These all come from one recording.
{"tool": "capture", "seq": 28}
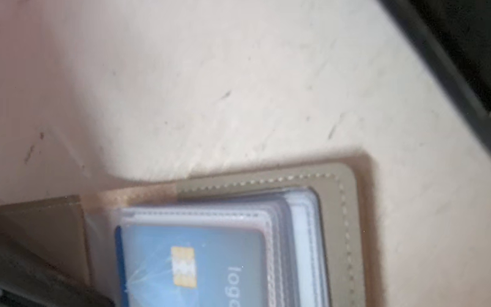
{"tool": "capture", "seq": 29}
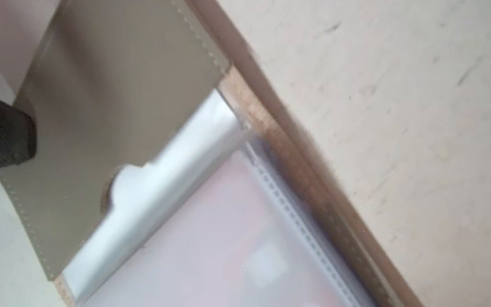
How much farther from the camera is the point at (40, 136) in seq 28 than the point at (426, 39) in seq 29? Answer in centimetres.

7.0 cm

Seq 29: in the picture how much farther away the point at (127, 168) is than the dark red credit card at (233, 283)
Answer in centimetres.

2.5 cm

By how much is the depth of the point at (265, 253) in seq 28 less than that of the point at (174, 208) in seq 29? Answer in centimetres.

2.1 cm

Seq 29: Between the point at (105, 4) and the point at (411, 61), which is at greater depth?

The point at (105, 4)

